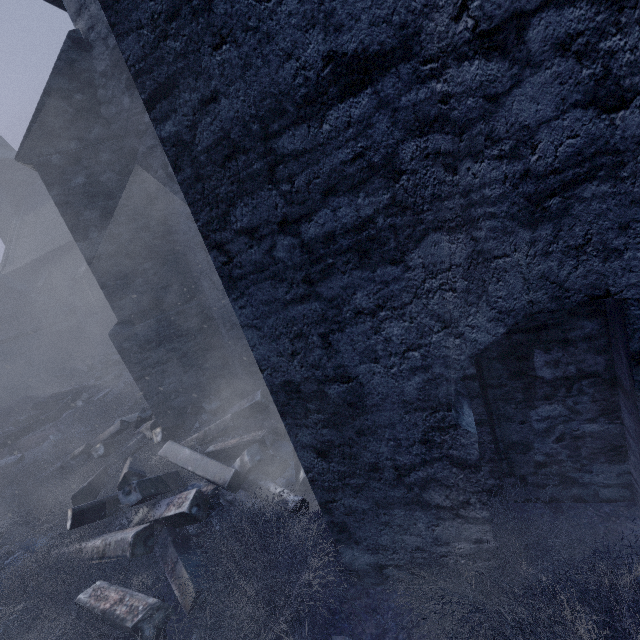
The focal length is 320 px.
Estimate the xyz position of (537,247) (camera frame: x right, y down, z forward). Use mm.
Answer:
(935, -312, 1376)

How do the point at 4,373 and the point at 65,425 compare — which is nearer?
the point at 65,425

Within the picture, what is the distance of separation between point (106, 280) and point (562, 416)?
220 inches

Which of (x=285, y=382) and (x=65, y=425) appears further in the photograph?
(x=65, y=425)

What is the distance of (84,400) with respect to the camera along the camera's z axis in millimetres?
9688

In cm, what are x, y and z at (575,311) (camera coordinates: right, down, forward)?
(167, -6, 209)

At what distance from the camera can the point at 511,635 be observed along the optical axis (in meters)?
1.66

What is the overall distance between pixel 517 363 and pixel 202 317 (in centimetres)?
439

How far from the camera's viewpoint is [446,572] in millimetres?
2070

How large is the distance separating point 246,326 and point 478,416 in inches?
69.0

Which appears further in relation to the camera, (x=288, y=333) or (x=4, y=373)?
(x=4, y=373)

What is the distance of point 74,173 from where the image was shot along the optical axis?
4.40 metres

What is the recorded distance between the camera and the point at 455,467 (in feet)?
6.16

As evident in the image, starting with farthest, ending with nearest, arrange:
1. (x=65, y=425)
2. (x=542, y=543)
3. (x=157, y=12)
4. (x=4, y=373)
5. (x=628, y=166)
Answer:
(x=4, y=373) → (x=65, y=425) → (x=542, y=543) → (x=157, y=12) → (x=628, y=166)

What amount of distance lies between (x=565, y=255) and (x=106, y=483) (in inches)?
248

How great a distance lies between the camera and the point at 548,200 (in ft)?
4.29

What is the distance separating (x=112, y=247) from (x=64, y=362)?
15.4 metres

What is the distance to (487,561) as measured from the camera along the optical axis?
2053 millimetres

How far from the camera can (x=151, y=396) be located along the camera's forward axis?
16.7 ft

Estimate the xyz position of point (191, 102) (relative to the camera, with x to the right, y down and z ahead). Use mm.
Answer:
(-637, -1078, 1586)

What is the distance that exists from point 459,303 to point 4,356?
755 inches

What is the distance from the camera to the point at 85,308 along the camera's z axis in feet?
72.7

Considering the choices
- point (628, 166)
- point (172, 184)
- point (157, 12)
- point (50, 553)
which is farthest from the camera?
point (172, 184)
